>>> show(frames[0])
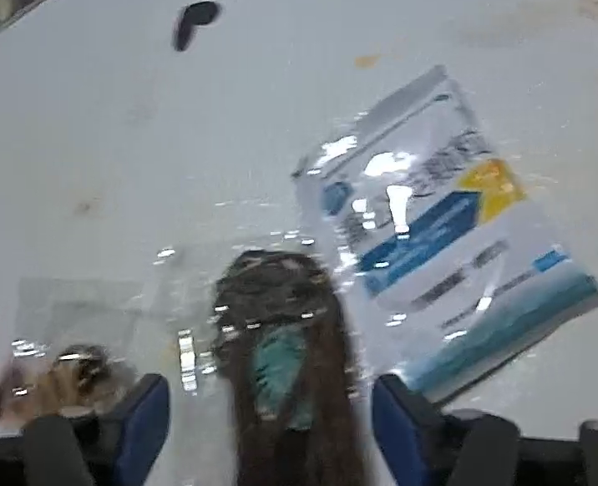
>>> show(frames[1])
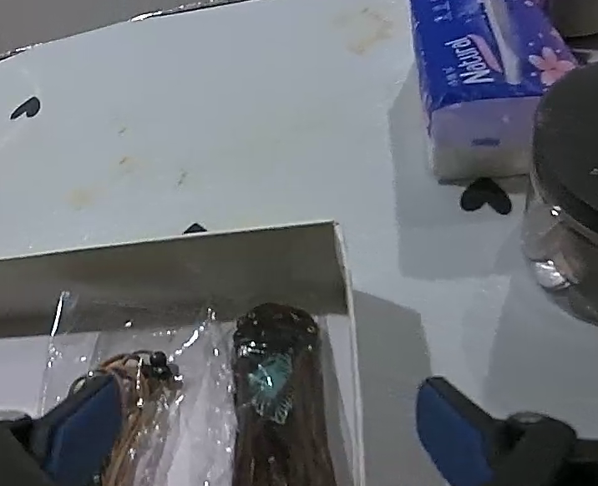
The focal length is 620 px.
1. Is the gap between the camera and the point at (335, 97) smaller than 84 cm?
Yes.
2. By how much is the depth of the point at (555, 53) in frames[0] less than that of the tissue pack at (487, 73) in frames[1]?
9.7 cm.
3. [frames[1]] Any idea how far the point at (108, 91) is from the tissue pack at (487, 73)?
About 29.0 cm.
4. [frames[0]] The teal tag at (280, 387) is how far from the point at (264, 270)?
About 4.0 cm.
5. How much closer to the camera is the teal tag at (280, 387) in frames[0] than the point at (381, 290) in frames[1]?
11.7 cm.
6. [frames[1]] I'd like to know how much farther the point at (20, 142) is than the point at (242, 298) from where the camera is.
About 13.7 cm.
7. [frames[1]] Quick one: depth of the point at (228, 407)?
About 27.7 cm.
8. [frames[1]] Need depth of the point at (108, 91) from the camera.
About 45.4 cm.
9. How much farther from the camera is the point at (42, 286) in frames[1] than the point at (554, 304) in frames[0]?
14.1 cm.
